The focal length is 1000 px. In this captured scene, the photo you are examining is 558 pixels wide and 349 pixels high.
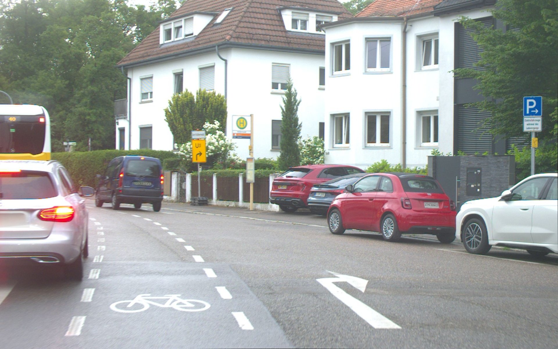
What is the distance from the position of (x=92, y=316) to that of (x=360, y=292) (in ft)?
10.6

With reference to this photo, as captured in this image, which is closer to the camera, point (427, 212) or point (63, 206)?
point (63, 206)

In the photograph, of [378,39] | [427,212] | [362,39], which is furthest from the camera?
[378,39]

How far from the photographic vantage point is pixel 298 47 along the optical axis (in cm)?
5132

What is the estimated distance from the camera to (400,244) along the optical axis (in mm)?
18749

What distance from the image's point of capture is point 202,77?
5279 cm

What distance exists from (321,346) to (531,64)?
18506 mm

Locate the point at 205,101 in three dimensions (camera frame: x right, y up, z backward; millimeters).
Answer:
(-3036, 2933, -42415)

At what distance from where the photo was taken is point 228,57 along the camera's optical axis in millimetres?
50441

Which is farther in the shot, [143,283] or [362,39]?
[362,39]

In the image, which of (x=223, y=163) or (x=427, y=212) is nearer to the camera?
(x=427, y=212)

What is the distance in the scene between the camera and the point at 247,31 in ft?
162

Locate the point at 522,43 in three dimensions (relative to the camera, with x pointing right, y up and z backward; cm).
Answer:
(587, 301, -2378)

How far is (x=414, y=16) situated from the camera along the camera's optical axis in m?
40.5

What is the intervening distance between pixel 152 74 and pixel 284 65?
410 inches

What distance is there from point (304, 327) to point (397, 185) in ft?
44.4

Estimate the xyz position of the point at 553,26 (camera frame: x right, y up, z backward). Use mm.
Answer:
(6802, 3522, -24512)

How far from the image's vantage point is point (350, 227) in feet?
77.2

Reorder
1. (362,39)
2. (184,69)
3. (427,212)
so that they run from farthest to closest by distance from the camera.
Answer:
(184,69) > (362,39) > (427,212)

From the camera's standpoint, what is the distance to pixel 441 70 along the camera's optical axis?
1549 inches

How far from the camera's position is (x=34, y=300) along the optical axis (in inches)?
400

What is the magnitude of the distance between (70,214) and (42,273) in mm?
740

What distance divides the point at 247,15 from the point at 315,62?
455cm
